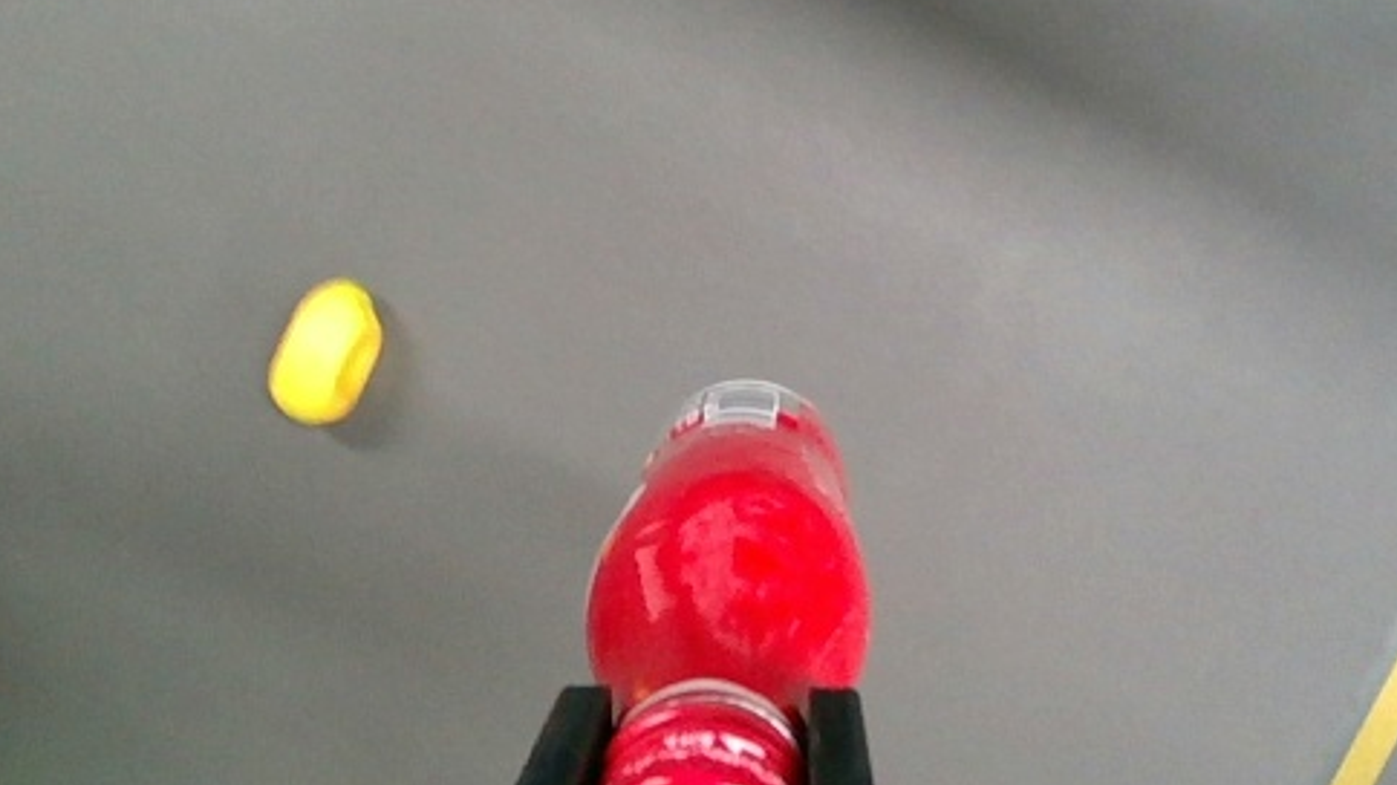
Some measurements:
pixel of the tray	Not in view.
